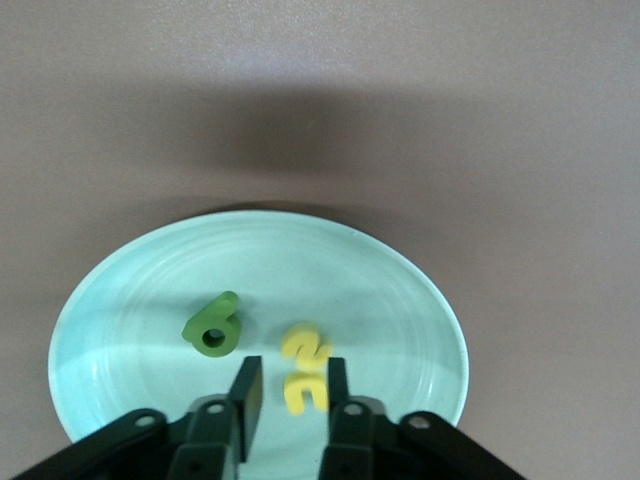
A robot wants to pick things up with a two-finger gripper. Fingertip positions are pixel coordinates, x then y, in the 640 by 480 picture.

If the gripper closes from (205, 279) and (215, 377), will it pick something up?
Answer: No

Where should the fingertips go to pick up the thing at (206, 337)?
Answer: [[164, 311], [262, 338]]

